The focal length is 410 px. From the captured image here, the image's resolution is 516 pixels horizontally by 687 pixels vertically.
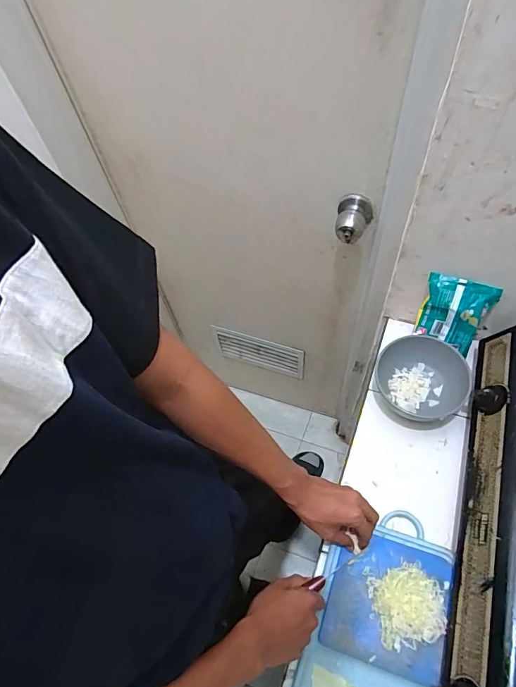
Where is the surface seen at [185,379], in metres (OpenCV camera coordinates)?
(-0.070, 0.038, 0.407)

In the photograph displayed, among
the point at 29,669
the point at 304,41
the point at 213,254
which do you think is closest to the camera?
the point at 29,669

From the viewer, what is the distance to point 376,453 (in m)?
0.687

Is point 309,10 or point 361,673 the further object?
point 309,10

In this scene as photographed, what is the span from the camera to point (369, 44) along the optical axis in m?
0.563

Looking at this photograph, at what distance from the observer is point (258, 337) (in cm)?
126.7

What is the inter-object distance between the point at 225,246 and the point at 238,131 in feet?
0.834

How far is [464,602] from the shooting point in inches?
19.59

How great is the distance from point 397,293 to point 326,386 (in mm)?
613

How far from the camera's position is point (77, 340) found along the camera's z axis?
275mm

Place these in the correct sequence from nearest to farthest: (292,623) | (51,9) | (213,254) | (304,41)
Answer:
(292,623) → (304,41) → (51,9) → (213,254)

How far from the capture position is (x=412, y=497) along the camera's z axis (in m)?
0.635

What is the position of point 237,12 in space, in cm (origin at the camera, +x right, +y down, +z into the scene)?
(-2.5, -49.5, 67.7)

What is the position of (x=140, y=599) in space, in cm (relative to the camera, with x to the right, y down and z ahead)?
(-9.3, 20.7, 31.7)

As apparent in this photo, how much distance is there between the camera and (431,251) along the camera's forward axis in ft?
2.193

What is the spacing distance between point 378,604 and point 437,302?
1.616 feet

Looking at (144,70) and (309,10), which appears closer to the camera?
(309,10)

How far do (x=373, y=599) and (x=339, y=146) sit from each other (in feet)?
2.375

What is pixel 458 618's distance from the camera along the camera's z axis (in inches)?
19.39

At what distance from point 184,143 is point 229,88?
0.468ft

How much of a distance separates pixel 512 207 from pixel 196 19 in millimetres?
566

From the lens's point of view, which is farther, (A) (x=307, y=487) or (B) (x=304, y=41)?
(B) (x=304, y=41)

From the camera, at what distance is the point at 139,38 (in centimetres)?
75.2
